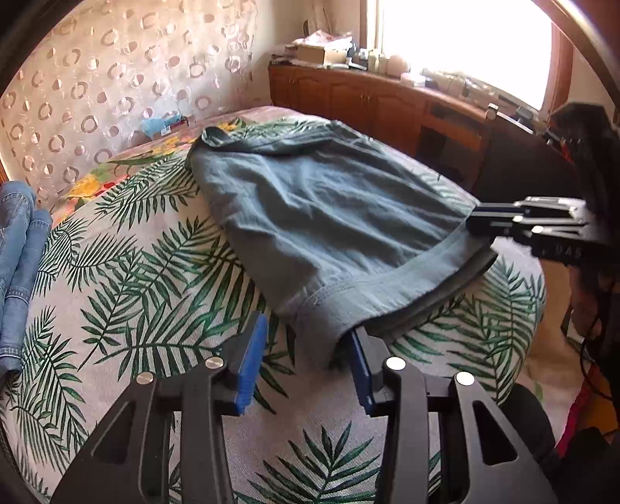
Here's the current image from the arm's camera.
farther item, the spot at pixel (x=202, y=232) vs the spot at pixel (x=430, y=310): spot at pixel (x=202, y=232)
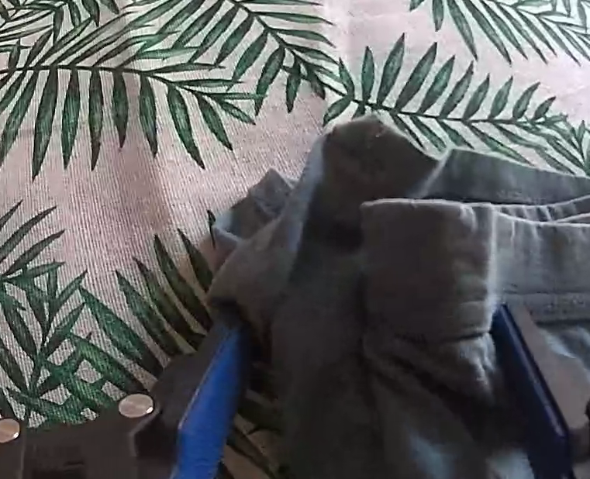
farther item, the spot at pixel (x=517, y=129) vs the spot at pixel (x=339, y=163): spot at pixel (x=517, y=129)
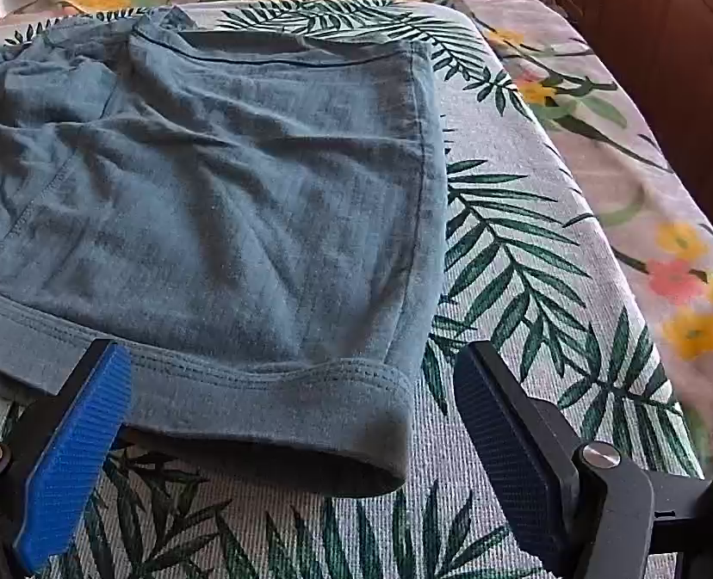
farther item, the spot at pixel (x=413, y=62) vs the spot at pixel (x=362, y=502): spot at pixel (x=413, y=62)
